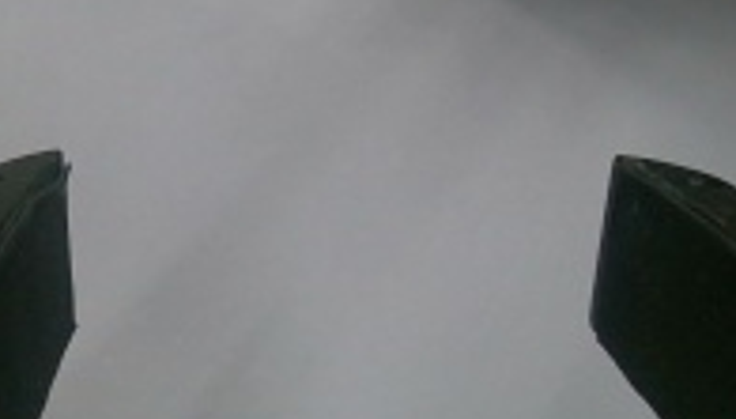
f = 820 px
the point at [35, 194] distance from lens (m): 0.088
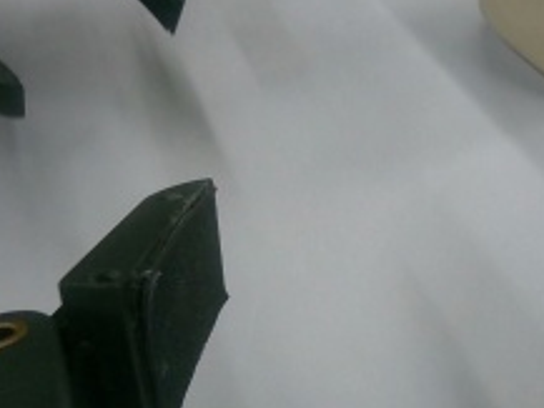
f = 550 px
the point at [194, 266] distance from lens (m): 0.091
